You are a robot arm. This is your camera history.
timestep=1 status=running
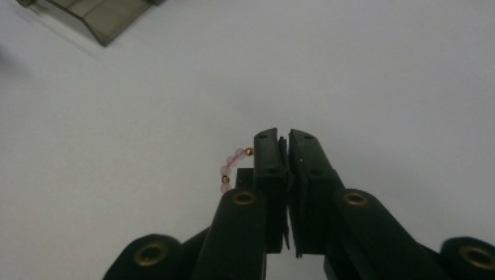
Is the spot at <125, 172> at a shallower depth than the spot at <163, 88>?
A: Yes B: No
A: Yes
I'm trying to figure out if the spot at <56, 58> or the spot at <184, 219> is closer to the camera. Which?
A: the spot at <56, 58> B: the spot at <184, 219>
B: the spot at <184, 219>
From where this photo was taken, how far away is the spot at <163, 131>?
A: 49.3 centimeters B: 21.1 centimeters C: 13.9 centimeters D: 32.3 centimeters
B: 21.1 centimeters
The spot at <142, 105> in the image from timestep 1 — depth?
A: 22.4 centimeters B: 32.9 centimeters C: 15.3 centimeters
A: 22.4 centimeters
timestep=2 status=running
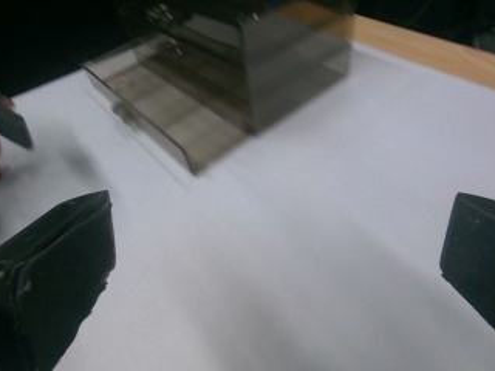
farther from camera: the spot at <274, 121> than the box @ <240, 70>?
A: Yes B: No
A: Yes
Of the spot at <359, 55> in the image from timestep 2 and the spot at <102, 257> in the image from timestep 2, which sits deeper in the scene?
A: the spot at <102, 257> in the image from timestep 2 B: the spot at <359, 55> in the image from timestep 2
B: the spot at <359, 55> in the image from timestep 2
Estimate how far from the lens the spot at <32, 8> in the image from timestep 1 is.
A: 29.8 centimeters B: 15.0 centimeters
A: 29.8 centimeters
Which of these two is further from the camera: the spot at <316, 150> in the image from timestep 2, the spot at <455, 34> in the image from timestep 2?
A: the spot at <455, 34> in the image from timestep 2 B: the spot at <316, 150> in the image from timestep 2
A: the spot at <455, 34> in the image from timestep 2
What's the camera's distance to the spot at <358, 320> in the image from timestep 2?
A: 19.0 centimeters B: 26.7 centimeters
A: 19.0 centimeters
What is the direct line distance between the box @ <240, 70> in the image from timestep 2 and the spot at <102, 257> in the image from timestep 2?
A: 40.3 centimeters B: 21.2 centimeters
B: 21.2 centimeters
